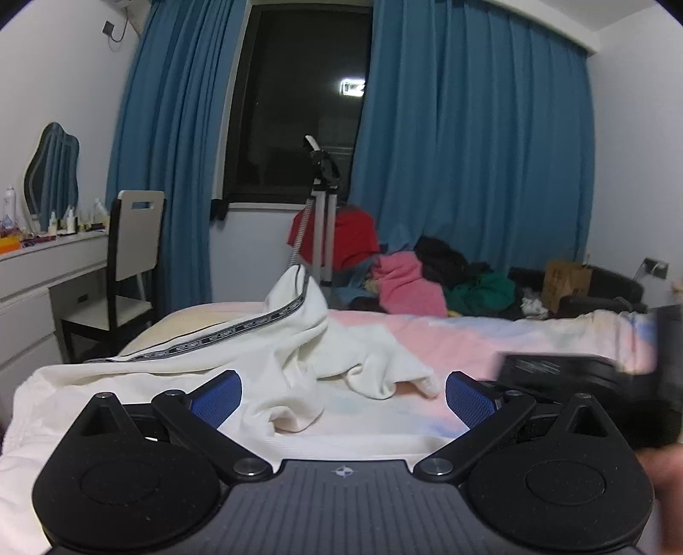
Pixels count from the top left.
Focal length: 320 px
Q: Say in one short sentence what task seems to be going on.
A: Clothes on a bed seem to be getting handled, perhaps to be folded or sorted.
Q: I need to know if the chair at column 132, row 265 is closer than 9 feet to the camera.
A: Yes
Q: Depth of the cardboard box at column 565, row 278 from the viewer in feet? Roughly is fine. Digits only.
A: 5
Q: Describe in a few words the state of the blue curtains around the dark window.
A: Partly open
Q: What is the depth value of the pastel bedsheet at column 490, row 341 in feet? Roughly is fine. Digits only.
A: 2
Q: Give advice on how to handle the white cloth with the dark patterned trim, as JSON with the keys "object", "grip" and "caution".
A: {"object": "white cloth with dark patterned trim", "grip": "pinch a loose edge or raised fold gently", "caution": "lift slowly so the fabric does not snag or drag other items along"}
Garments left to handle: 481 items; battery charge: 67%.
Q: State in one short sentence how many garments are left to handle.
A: There are 481 items left to handle.
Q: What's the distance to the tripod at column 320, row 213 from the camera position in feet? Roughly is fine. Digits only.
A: 4
